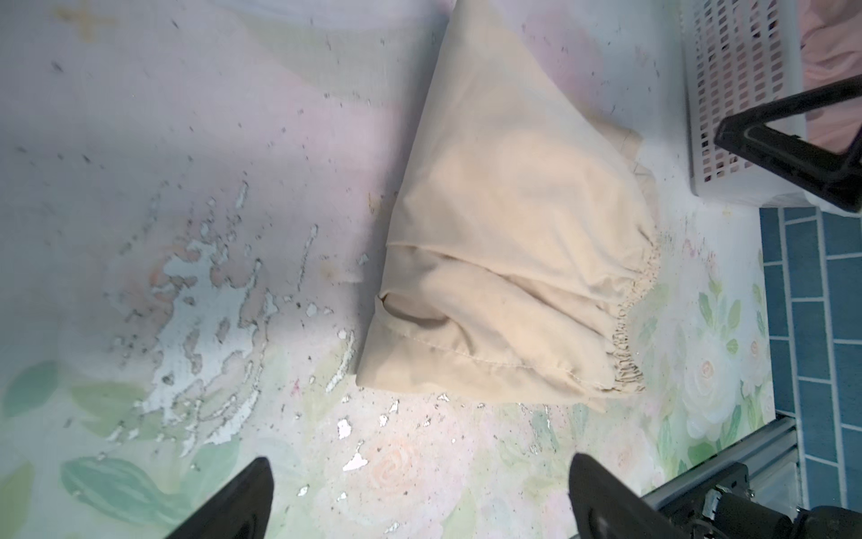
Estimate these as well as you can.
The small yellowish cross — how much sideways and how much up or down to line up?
left by 16.7 centimetres, then up by 13.5 centimetres

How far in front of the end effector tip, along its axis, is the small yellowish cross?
about 13.7 centimetres

